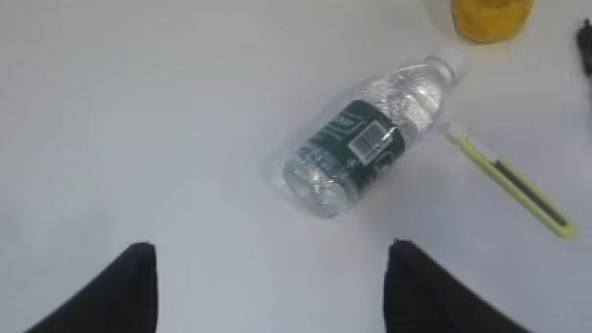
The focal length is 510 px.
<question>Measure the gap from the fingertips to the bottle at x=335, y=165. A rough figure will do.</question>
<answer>About 26 cm.</answer>
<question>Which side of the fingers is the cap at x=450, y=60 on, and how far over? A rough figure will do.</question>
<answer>15 cm right or so.</answer>
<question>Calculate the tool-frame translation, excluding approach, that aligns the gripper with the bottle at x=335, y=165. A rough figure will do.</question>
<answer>The gripper should go 5 cm right and 8 cm down.</answer>
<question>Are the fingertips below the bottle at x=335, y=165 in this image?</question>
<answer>Yes.</answer>
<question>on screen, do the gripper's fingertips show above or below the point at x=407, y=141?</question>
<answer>The gripper's fingertips appear below the point at x=407, y=141 in the picture.</answer>
